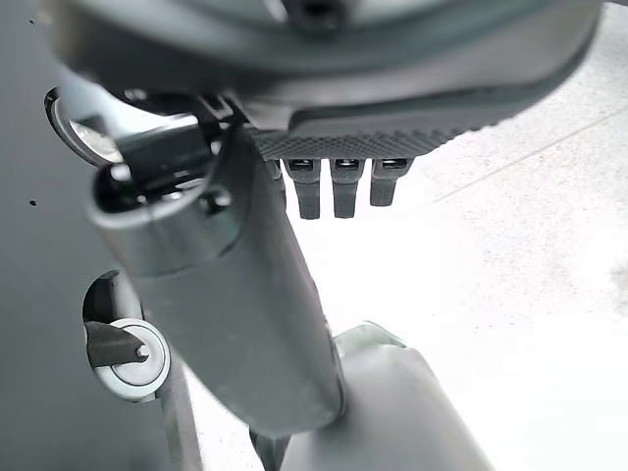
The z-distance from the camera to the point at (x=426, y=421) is 11.3 cm.
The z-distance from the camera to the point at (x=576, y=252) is 40.5 cm.
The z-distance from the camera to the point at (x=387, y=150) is 8.0 cm.
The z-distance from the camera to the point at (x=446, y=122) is 6.2 cm.
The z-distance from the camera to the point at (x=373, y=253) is 49.0 cm.
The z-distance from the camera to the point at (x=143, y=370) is 49.4 cm.
